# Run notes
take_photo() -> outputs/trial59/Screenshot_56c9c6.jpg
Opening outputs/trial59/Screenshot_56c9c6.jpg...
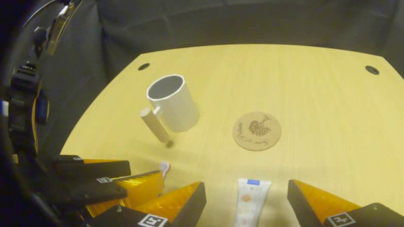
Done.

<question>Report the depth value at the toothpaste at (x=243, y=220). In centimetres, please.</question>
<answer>16.6</answer>
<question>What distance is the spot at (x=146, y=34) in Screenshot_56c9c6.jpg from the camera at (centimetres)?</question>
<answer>74.3</answer>
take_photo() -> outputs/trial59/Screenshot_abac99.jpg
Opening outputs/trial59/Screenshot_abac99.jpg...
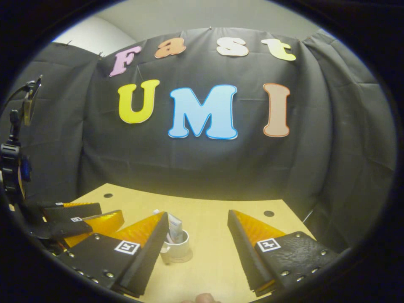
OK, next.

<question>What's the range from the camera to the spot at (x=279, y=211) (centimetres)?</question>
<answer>51.7</answer>
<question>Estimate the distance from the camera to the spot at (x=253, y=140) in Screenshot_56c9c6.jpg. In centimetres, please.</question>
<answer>27.3</answer>
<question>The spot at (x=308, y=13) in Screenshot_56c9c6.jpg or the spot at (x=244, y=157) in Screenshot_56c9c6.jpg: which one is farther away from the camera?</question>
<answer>spot at (x=308, y=13) in Screenshot_56c9c6.jpg</answer>
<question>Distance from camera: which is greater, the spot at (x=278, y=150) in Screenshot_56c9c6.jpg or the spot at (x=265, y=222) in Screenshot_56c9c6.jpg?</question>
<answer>spot at (x=278, y=150) in Screenshot_56c9c6.jpg</answer>
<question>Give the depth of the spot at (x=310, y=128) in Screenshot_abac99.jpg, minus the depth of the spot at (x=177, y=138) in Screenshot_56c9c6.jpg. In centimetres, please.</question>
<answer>20.4</answer>
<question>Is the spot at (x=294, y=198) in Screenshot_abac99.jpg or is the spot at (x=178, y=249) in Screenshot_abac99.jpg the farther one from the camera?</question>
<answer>spot at (x=294, y=198) in Screenshot_abac99.jpg</answer>
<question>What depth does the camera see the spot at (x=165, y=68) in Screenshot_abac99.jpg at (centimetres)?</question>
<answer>65.6</answer>
